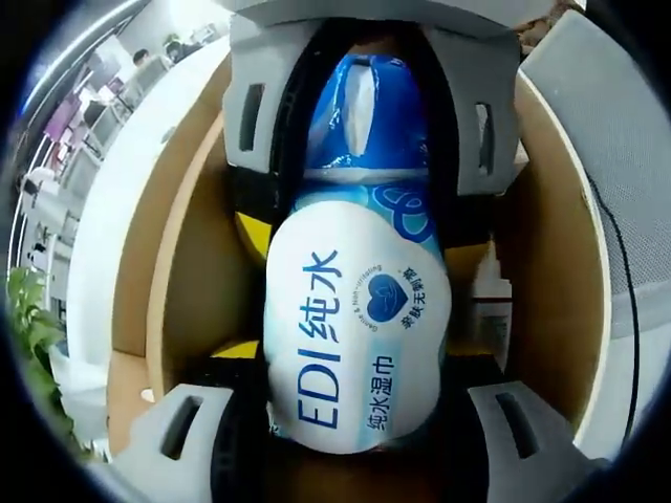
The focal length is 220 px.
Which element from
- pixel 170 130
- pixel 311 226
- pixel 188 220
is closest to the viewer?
pixel 188 220

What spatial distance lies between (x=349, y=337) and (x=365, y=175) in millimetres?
72

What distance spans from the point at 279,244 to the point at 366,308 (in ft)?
0.151

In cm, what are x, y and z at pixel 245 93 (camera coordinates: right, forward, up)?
(-3.5, 6.0, 5.3)

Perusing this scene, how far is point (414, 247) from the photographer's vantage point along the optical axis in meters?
0.084

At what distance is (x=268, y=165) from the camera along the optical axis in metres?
0.075

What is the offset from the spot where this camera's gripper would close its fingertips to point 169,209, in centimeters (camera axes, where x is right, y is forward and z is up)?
(-17.4, 4.5, 8.4)

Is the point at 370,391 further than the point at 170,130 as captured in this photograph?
No

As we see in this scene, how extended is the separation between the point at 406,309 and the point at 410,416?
0.154ft

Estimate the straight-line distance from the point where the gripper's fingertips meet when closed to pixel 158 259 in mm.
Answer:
178

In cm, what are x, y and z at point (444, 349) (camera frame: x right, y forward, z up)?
(3.9, 7.5, -4.3)

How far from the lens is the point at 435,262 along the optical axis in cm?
8.2

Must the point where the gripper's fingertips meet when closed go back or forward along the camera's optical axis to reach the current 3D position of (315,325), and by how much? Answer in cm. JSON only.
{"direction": "back", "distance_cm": 4.3}

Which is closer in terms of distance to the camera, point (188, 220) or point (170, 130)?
point (188, 220)

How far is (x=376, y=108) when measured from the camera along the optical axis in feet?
0.346

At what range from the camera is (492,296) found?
0.316 feet

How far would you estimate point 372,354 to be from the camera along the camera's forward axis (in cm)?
7.5

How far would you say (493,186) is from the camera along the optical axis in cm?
6.3

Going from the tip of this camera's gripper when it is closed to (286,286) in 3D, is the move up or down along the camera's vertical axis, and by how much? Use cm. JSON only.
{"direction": "up", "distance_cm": 3.2}

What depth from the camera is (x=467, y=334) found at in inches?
3.66

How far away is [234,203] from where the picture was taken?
0.091 meters

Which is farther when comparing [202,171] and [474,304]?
[474,304]

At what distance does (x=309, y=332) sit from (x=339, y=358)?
0.015m

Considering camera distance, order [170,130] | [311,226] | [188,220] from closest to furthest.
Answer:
[188,220] → [311,226] → [170,130]

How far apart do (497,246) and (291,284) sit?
116 mm

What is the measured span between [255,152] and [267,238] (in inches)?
1.52

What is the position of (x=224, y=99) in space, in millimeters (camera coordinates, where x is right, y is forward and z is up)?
(-45, 62, 54)
